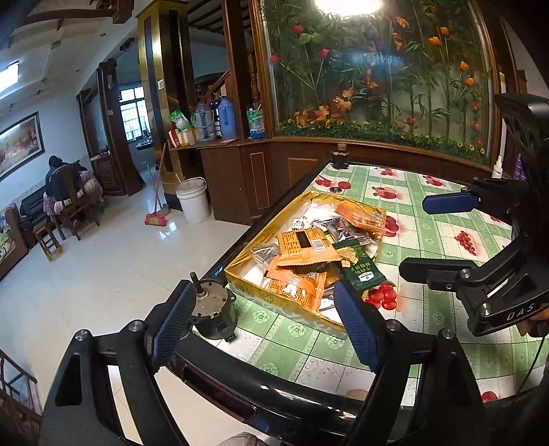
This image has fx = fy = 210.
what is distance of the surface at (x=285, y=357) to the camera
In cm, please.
Depth: 20.7 cm.
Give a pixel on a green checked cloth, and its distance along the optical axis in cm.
(x=429, y=240), 33.5 cm
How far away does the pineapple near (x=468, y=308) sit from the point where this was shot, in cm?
I can't answer that: there isn't a pineapple in the photo.
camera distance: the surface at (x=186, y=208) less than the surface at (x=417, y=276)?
No.
